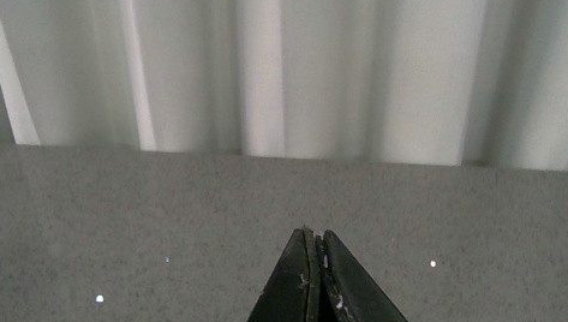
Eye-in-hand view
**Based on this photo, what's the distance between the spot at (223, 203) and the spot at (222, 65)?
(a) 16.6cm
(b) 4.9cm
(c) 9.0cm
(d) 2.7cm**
a

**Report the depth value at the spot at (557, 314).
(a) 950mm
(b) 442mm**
b

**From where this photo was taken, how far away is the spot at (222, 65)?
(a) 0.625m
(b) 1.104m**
a

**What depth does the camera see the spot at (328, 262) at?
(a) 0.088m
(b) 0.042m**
a

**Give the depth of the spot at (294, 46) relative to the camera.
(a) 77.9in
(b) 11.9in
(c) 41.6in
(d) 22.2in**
d

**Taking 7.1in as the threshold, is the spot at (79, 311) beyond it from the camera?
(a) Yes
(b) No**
a

